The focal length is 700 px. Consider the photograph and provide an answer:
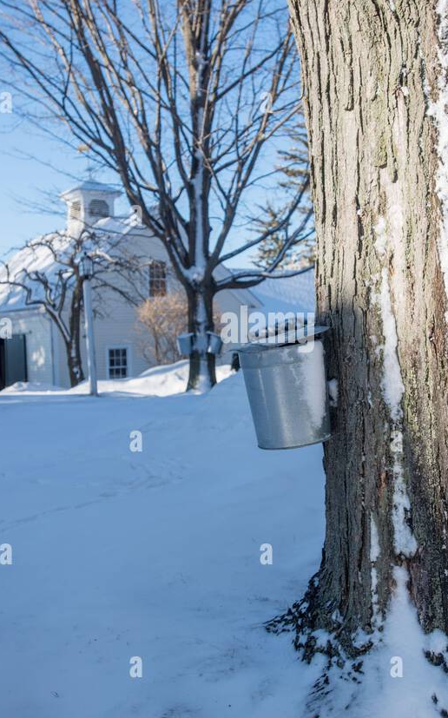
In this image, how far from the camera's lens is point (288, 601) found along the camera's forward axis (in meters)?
3.12

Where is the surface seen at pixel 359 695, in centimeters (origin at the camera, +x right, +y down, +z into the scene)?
(42, 104, 211)

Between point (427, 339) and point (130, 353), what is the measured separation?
69.3ft

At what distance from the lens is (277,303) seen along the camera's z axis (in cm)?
2685

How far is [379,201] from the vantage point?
227 centimetres

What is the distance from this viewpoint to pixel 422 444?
7.20ft

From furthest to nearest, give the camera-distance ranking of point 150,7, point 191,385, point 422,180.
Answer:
point 191,385
point 150,7
point 422,180

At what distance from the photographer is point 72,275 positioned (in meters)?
20.2

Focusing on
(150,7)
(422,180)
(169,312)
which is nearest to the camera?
(422,180)

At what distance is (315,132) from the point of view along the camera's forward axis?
251 cm

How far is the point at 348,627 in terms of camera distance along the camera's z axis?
2.35 metres

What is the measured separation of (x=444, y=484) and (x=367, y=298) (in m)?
0.65

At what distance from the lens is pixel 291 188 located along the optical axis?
1653cm

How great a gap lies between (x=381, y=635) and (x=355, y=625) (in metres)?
0.13

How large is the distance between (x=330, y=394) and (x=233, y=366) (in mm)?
434

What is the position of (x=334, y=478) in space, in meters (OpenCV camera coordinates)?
(0.40, 0.43, 2.49)

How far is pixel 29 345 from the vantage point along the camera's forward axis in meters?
22.8

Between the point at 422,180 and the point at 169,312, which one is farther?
the point at 169,312

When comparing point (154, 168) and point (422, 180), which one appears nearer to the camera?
point (422, 180)

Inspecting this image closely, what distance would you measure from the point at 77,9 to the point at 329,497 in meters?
9.49

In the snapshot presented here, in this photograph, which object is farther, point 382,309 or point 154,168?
point 154,168

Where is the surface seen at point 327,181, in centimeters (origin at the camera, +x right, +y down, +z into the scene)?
(37, -63, 246)

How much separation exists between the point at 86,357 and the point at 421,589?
860 inches
